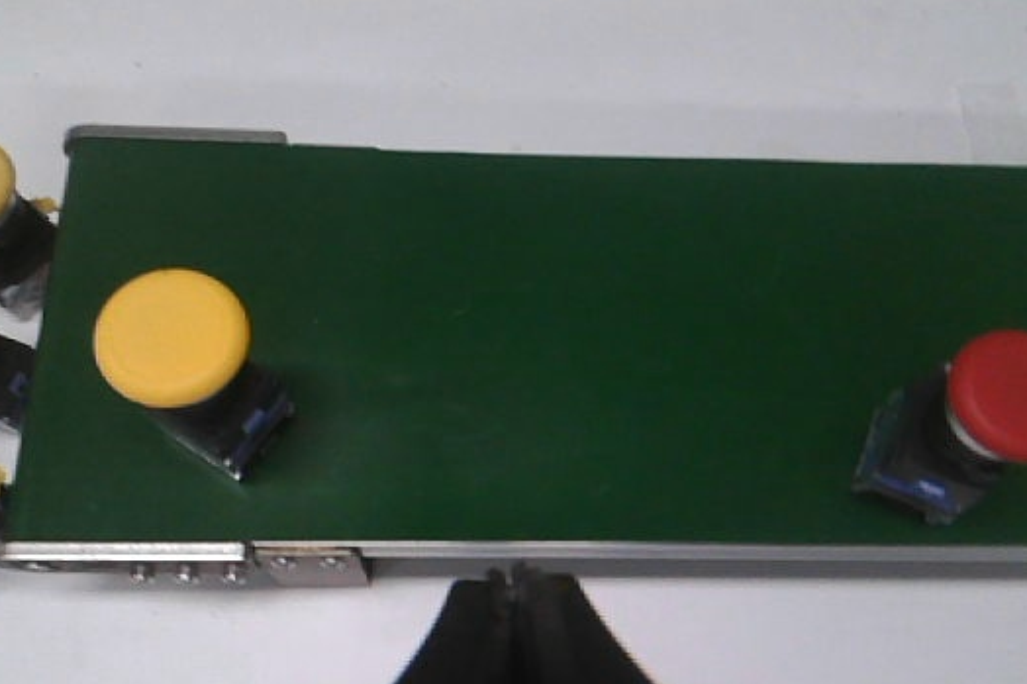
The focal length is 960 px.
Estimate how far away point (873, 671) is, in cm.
37.6
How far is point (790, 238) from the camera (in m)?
0.35
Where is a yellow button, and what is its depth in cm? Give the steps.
Location: (173, 328)
Endpoints: (95, 338), (249, 338)
Span in the image = 249 - 95 = 154 px
Actual span ≈ 4.1 cm
Distance from the camera = focal length * actual span / span in the image = 960 * 4.1 / 154 = 25.6 cm
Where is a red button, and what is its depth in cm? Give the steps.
Location: (1022, 394)
Endpoints: (1021, 330), (1021, 461)
Span in the image = 461 - 330 = 131 px
Actual span ≈ 3.7 cm
Distance from the camera = focal length * actual span / span in the image = 960 * 3.7 / 131 = 27.1 cm
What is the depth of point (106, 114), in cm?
42.7
